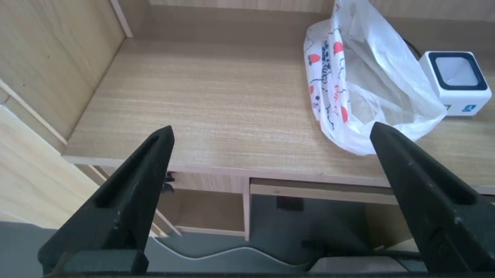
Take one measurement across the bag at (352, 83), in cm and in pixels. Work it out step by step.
Physical span: about 21.7 cm
Edge pixels: (312, 107), (409, 50)
Apparent span = sqrt((409 - 312)^2 + (107 - 50)^2) = 113 px
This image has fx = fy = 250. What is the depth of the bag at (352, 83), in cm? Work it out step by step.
Depth = focal length * physical span / apparent span = 250 * 21.7 / 113 = 48.0 cm
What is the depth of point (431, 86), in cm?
46.3
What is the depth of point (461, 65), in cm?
46.8
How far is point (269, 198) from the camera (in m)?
1.141
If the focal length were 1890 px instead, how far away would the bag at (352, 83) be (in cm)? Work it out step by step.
Depth = focal length * physical span / apparent span = 1890 * 21.7 / 113 = 362.9 cm
